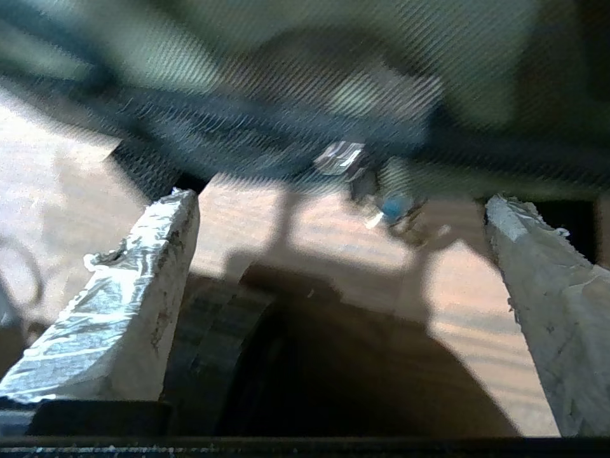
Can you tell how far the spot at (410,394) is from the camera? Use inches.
14 inches
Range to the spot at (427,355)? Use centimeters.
33 centimeters
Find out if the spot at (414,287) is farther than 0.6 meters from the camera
no
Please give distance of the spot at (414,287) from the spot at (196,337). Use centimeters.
16 centimeters
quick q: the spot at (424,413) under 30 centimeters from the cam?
no
